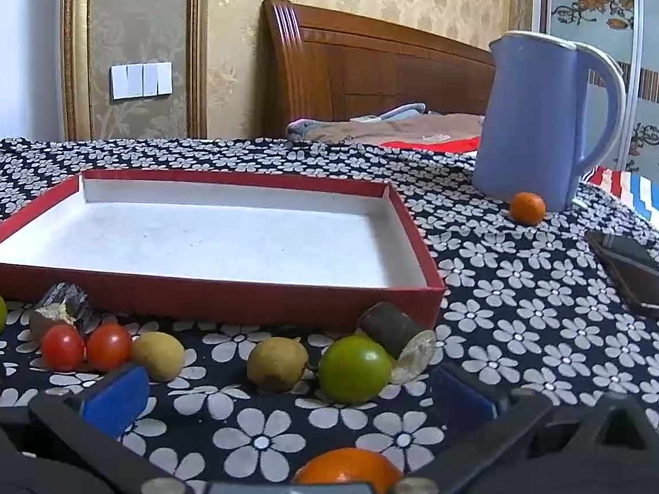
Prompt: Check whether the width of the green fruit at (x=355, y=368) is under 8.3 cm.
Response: Yes

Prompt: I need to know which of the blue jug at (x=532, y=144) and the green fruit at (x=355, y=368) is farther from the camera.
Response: The blue jug lies farther out.

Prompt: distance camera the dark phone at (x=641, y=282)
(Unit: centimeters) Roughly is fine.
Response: It's about 31 cm away.

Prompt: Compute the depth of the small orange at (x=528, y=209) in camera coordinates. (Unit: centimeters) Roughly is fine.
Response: Maybe 43 cm.

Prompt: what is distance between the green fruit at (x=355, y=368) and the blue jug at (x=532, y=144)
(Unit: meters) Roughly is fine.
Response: Somewhere around 0.44 m.

